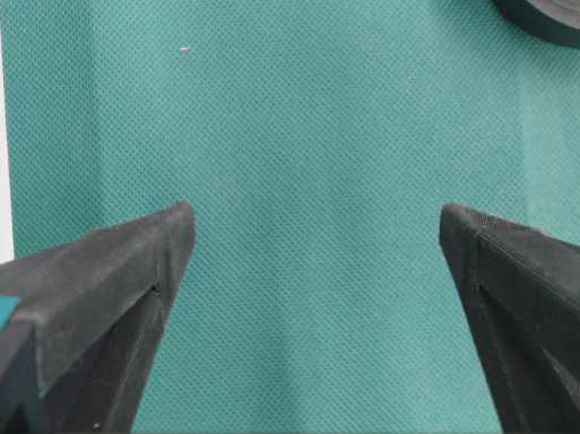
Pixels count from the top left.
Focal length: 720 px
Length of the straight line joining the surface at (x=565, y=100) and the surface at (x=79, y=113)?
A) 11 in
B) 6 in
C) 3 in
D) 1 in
B
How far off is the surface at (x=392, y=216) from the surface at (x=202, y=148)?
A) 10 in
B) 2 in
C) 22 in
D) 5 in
B
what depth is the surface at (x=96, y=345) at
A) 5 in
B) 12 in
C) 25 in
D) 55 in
A
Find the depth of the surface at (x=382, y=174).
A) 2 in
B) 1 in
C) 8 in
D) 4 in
C
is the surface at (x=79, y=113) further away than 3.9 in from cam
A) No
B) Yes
B
